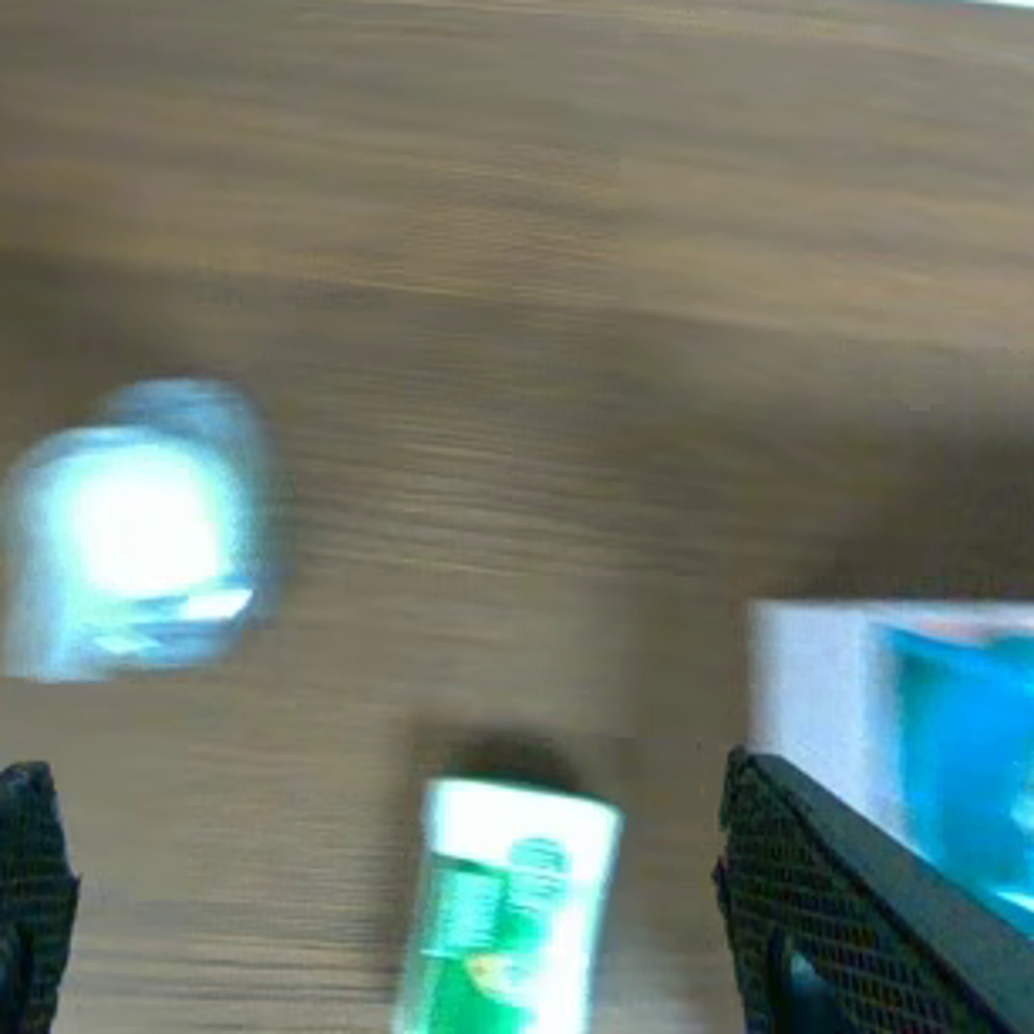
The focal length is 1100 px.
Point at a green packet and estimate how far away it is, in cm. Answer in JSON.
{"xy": [520, 843], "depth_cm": 36.9}
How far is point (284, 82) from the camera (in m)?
0.440
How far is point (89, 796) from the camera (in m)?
0.395
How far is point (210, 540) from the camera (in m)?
0.290
